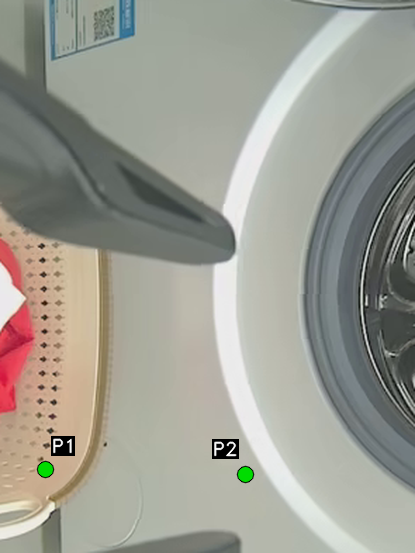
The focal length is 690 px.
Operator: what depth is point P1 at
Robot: 584 mm
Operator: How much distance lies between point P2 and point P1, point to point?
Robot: 171 mm
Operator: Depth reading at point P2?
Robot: 582 mm
